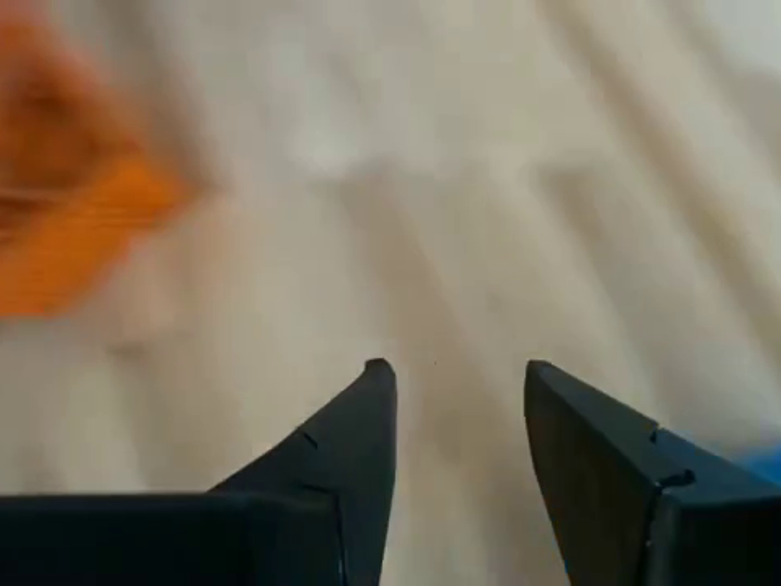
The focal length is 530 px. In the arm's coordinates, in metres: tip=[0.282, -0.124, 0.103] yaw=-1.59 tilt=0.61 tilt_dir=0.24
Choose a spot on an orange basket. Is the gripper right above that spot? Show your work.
Orange basket: at (30, 184)
Going straight down, the gripper lands at: (491, 398)
Gap right in the picture ≈ -0.234 m
Gap up in the picture ≈ 0.107 m
Picture right, in the arm's axes = (cos(yaw), sin(yaw)) = (cos(-1.59), sin(-1.59)) = (-0.019, -1.000)
Picture up, in the arm's axes = (-sin(yaw), cos(yaw)) = (1.000, -0.019)
Move = gap right · picture right + gap up · picture up = -0.234 · (-0.019, -1.000) + 0.107 · (1.000, -0.019) = (0.111, 0.232) m
New position = tip + move = (0.282, -0.124) + (0.111, 0.232) = (0.393, 0.108) m
Distance to move = √(0.111² + 0.232²) = 0.257 m
Lined up (within 0.02 m)? 0.257 ≥ 0.02, so no
